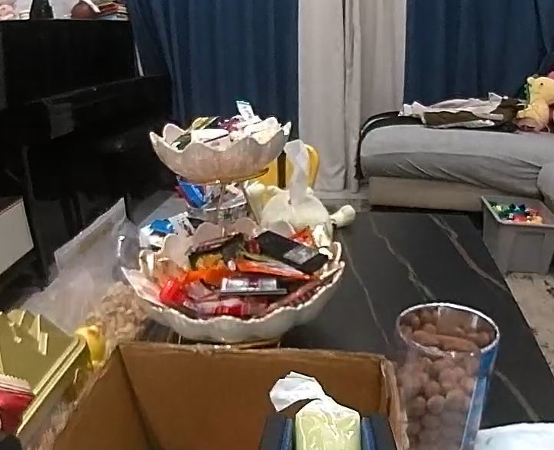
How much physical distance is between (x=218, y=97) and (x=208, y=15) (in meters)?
0.491

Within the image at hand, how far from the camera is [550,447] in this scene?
38.8 centimetres

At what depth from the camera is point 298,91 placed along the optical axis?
2.559 meters

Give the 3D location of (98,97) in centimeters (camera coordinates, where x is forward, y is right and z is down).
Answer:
(188.6, -76.7, -56.6)

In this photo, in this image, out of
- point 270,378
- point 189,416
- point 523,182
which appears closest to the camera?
point 270,378

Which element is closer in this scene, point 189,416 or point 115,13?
point 189,416

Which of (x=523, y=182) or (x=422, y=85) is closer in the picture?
(x=523, y=182)

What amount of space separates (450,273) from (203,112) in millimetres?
2144

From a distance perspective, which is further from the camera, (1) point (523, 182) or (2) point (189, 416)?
(1) point (523, 182)

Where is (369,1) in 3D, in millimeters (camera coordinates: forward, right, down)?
(2373, 472, -1253)

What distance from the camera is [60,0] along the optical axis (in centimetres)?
229.3

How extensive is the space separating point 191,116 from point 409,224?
194.3 centimetres

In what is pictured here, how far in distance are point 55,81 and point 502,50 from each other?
2325 millimetres

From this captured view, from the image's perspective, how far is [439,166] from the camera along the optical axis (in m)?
1.802

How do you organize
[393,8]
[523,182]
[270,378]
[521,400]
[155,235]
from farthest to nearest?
[393,8] > [523,182] > [155,235] > [521,400] > [270,378]

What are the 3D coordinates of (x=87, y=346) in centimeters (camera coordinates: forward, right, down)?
(47.6, -21.1, 12.6)

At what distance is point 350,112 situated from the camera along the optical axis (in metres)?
2.543

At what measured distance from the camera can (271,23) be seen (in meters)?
2.452

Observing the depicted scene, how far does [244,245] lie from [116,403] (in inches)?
12.80

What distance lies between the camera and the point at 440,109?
2024 mm

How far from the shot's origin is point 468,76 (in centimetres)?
241.6

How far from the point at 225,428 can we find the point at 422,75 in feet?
8.111

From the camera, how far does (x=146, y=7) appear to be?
2.555 meters
